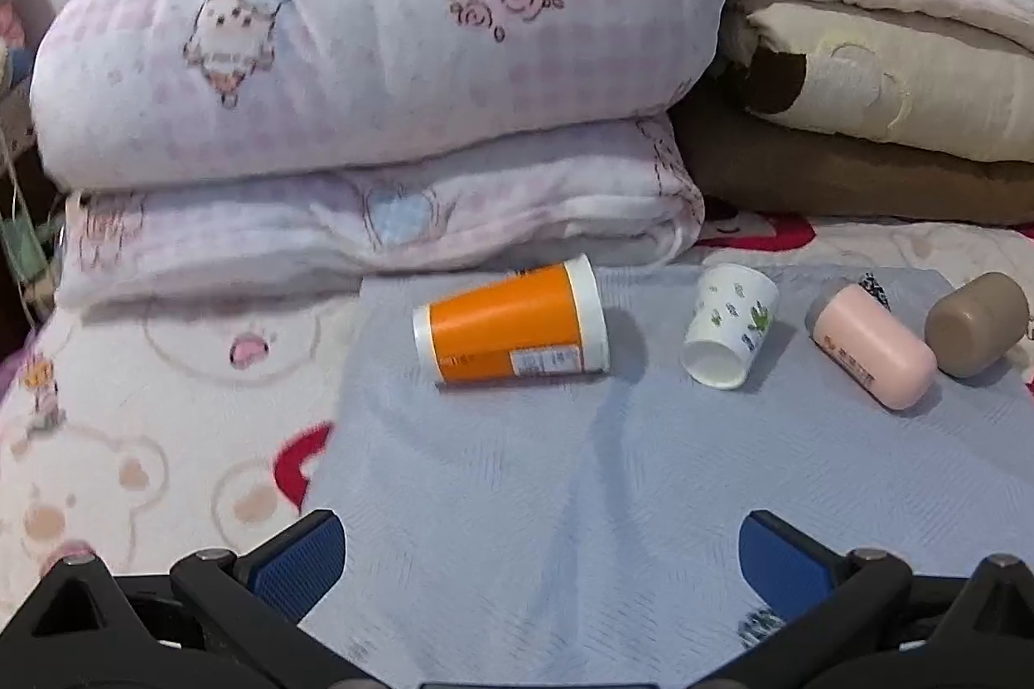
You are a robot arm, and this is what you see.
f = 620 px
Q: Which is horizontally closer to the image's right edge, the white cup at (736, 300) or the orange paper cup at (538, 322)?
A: the white cup
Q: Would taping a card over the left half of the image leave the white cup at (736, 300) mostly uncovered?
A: yes
